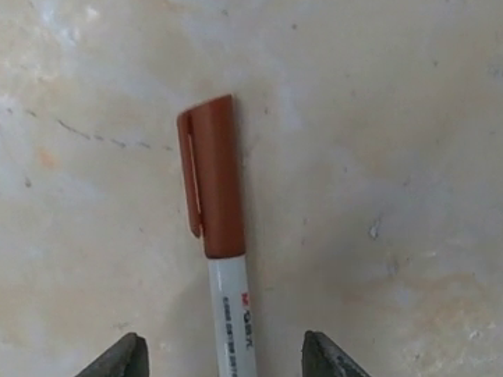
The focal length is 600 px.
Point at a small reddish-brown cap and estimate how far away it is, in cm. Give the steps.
Pixel: (205, 124)
Edge pixels: (204, 103), (219, 258)
Size in pixels = sqrt((219 - 204)^2 + (258 - 103)^2) = 156 px
Physical size ≈ 4.0 cm
Distance = focal length * physical size / size in pixels = 600 * 4.0 / 156 = 15.4 cm
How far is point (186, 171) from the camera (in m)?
0.16
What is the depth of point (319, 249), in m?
0.16
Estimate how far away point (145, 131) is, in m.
0.16
